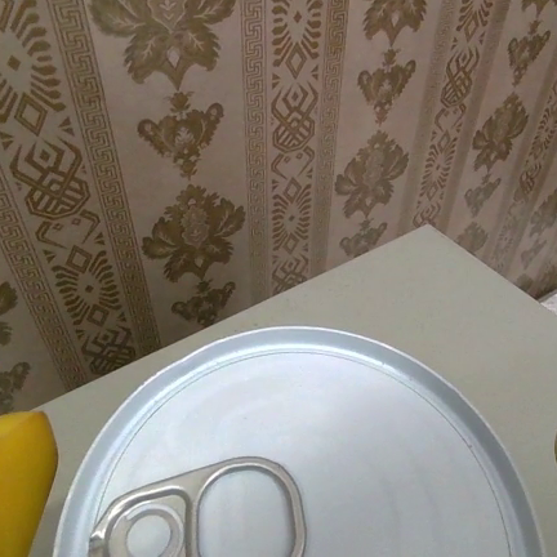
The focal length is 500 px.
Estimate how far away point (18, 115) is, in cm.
22.3
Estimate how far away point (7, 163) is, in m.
0.23
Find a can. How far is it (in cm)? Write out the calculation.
Location: (298, 441)
Edge pixels: (94, 441), (498, 441)
Size in the image = 498 - 94 = 404 px
Physical size ~ 7.1 cm
Distance from the camera = focal length * physical size / size in the image = 500 * 7.1 / 404 = 8.8 cm
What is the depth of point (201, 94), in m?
0.27
